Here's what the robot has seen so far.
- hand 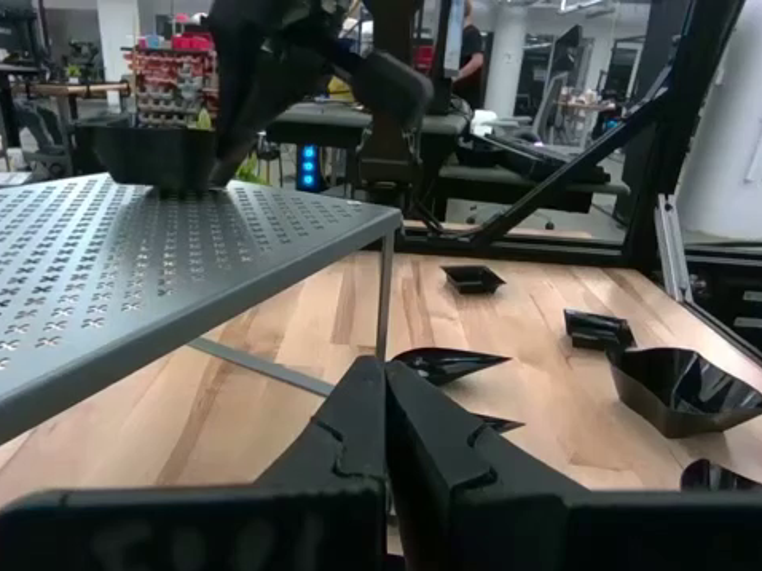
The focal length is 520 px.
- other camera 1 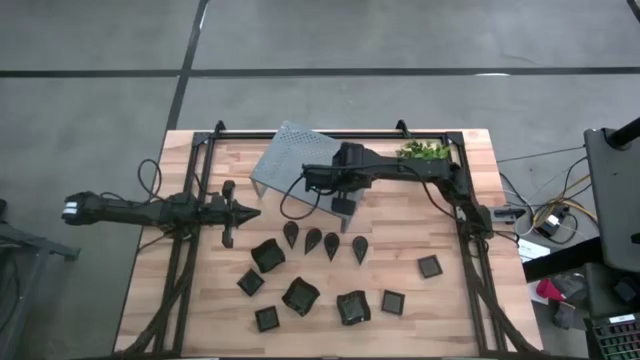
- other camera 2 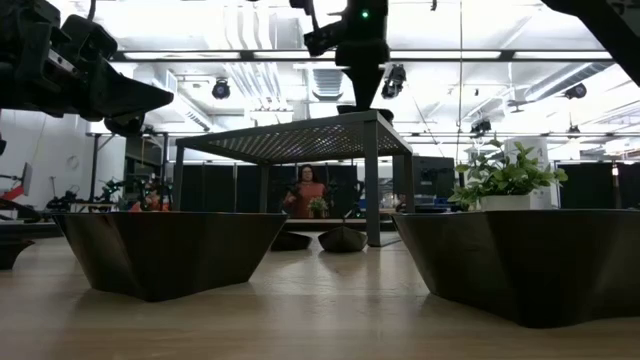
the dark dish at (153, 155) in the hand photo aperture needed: 0.038 m
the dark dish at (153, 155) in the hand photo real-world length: 0.075 m
